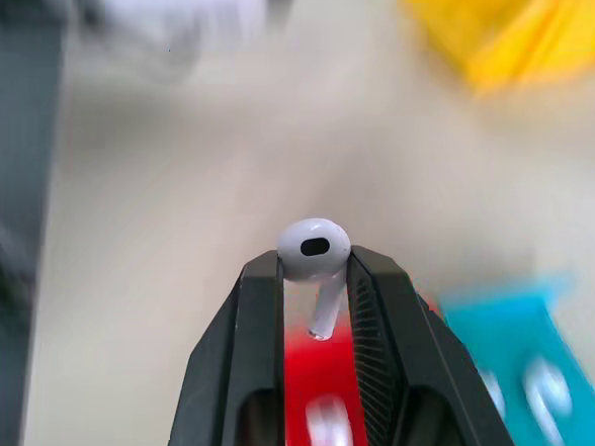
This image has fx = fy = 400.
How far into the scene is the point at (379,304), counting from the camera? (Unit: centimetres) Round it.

7 cm.

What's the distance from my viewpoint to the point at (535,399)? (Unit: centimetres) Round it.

It's roughly 19 cm from the lens.

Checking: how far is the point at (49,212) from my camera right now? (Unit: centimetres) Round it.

Roughly 26 cm from the viewpoint.

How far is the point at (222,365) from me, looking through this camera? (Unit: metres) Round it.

It's about 0.06 m away.

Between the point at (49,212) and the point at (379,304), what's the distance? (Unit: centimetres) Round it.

About 27 cm.

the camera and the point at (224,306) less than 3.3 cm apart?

no

